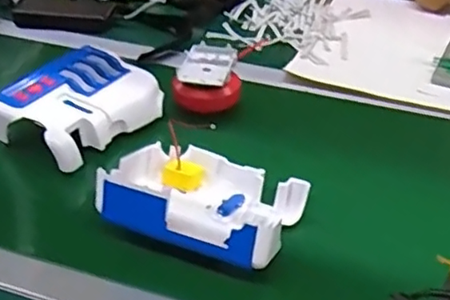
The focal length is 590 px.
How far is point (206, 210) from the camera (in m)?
0.578
